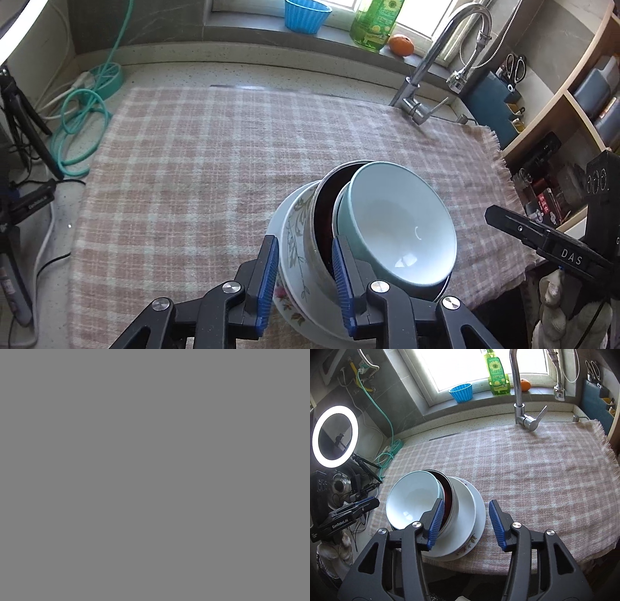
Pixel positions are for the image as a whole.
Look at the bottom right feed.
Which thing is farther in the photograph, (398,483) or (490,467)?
(490,467)

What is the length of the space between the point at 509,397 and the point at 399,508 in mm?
549

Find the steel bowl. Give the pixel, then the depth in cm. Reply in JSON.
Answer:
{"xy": [448, 494], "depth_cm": 18.3}

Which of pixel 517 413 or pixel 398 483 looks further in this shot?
pixel 517 413

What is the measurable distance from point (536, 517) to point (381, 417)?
2.802ft

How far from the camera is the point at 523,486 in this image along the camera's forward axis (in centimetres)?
25.2

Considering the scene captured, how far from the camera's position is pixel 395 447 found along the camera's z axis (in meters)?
0.583

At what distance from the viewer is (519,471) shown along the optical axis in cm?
27.2

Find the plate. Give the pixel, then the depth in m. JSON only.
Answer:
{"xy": [472, 523], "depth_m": 0.192}

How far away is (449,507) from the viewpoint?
0.174 metres

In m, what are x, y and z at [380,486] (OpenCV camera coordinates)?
(-0.421, 0.072, 0.482)

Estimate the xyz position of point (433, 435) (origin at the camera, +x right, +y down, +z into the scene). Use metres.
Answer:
(-0.156, -0.180, 0.556)

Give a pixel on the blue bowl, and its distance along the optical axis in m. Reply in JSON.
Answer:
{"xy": [412, 496], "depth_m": 0.209}

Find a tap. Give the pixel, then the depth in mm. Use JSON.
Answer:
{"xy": [519, 393], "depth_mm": 276}

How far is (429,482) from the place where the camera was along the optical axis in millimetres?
197

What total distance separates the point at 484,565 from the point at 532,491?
192mm

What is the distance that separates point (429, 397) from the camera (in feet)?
1.830

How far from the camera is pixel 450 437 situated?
44.4cm

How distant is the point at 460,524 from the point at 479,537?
45 mm

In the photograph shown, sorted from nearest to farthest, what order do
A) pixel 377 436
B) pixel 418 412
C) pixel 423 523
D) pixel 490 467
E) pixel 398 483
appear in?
pixel 423 523, pixel 398 483, pixel 490 467, pixel 418 412, pixel 377 436

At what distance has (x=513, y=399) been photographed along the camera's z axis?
0.423m
